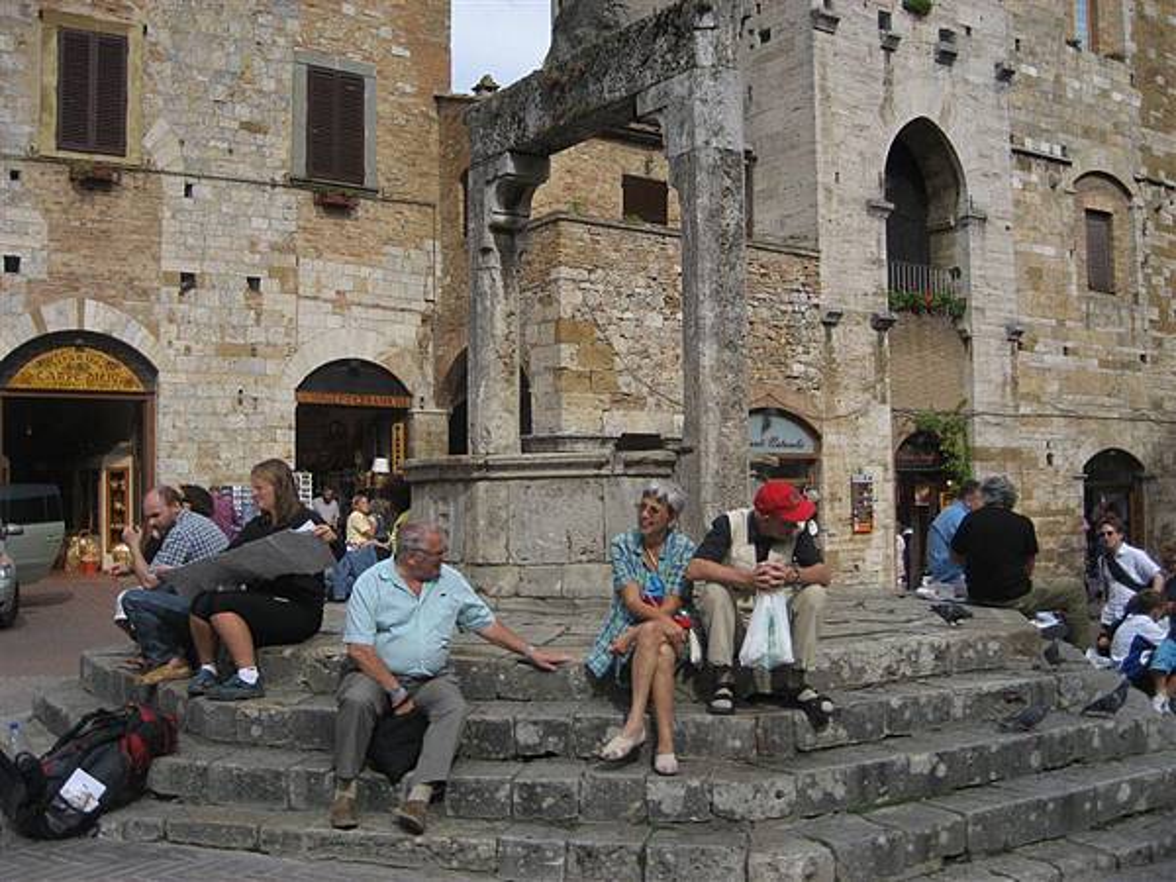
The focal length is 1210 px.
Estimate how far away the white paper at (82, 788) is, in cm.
564.5
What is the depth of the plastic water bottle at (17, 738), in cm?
715.4
